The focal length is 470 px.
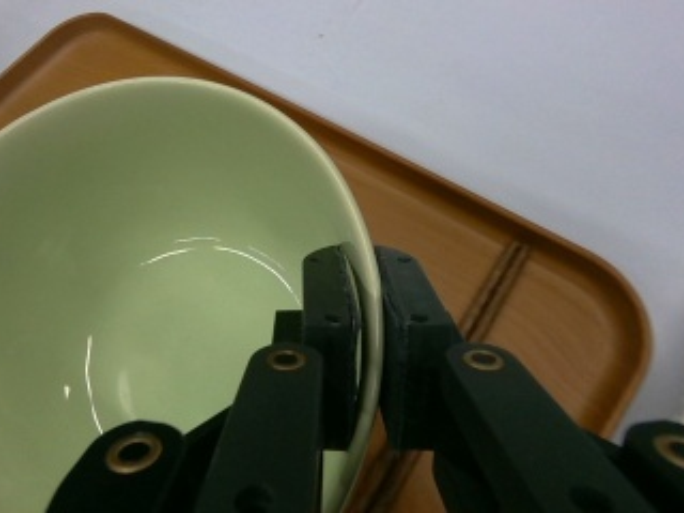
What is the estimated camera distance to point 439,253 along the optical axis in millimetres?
199

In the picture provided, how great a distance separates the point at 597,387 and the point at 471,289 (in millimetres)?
55

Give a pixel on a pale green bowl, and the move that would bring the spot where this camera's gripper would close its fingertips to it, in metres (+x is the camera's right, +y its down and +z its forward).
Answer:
[107,281], offset (-0.071, 0.001, 0.019)

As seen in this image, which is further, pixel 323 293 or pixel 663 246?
pixel 663 246

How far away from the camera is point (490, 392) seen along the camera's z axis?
2.46 inches

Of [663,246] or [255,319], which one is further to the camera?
[663,246]

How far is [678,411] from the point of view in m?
0.165

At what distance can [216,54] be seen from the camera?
0.916 feet

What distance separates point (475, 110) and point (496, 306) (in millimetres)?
103

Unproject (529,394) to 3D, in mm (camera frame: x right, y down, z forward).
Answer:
(24, 18, 62)

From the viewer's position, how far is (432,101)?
0.779 ft

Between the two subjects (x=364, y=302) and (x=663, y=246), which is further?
(x=663, y=246)

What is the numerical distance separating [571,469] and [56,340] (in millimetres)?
127

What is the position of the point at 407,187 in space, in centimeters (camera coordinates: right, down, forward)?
(2.9, -3.2, 21.4)

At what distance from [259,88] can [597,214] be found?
0.173 m

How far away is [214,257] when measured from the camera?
0.459 feet

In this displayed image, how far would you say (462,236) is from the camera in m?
0.201

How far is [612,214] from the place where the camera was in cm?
19.7
